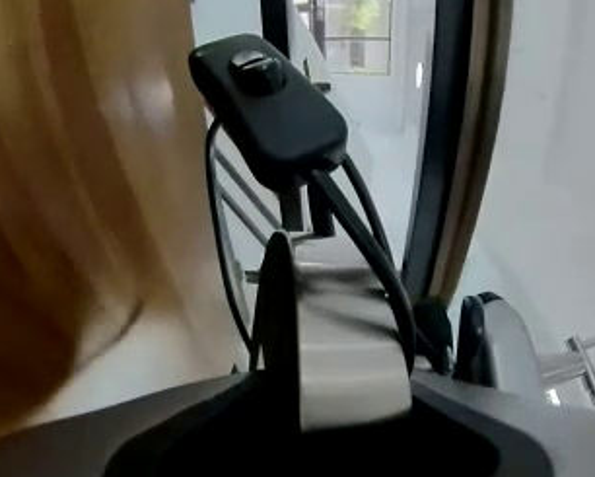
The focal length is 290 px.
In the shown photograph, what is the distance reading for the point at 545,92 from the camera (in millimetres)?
2762

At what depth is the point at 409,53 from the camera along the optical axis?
5.289 metres

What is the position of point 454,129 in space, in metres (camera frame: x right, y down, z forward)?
(0.164, -0.116, 0.274)

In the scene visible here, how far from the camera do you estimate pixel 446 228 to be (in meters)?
0.330

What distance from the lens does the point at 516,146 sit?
3471 millimetres

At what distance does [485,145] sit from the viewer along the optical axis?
268mm

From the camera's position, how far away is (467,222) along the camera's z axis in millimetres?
320

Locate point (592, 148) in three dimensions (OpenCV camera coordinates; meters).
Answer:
(3.123, -0.961, 2.187)

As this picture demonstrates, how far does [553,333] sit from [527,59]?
3763 millimetres

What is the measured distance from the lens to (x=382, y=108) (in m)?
6.369

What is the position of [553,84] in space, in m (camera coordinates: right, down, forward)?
(3.124, -1.918, 2.603)

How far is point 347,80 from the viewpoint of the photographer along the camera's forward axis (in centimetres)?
628.8

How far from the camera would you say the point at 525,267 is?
1981 mm
